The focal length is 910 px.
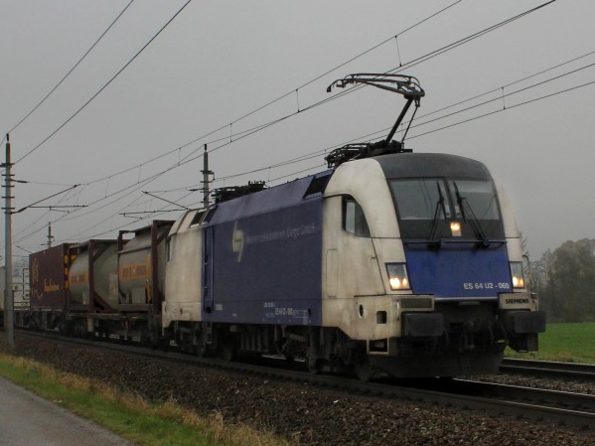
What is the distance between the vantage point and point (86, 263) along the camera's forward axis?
35990mm

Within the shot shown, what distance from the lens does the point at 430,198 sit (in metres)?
14.0

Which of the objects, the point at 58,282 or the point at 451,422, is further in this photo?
the point at 58,282

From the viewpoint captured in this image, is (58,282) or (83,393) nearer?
(83,393)

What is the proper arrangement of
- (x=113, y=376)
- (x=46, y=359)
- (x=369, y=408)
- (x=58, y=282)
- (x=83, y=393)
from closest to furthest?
(x=369, y=408)
(x=83, y=393)
(x=113, y=376)
(x=46, y=359)
(x=58, y=282)

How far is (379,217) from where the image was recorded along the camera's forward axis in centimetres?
1374

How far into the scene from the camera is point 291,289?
54.6 ft

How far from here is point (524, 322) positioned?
13712mm

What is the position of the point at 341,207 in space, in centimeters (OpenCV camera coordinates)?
(71, -25, 1474)

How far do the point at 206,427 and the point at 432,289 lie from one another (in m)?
3.84

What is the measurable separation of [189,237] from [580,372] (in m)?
10.8

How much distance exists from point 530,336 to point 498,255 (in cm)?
136

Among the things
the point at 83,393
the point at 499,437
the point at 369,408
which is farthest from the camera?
the point at 83,393

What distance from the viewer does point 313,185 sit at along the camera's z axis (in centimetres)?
1607

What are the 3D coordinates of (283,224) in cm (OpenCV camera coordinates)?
(-25, 4, 1715)

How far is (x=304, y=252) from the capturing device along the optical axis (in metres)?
16.1

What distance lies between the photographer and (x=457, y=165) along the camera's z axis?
1452 cm

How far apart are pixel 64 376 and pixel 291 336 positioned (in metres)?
7.09

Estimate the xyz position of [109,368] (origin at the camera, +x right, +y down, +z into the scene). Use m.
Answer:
(-4.61, 3.59, 22.95)

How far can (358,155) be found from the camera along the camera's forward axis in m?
15.9

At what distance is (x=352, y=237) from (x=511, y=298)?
2.65 meters

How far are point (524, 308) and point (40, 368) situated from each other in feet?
49.3

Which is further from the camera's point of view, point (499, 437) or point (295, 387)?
point (295, 387)
